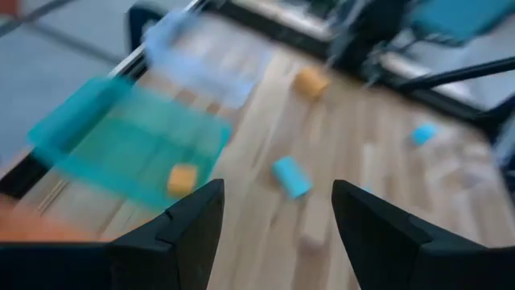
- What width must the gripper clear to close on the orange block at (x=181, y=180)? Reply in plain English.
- The orange block at (x=181, y=180): about 32 mm.
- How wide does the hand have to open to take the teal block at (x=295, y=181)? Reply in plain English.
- The teal block at (x=295, y=181): about 38 mm.
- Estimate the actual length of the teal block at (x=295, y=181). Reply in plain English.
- 62 mm or so.
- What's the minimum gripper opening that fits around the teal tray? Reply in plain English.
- Approximately 133 mm.
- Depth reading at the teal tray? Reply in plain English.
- About 362 mm from the camera.
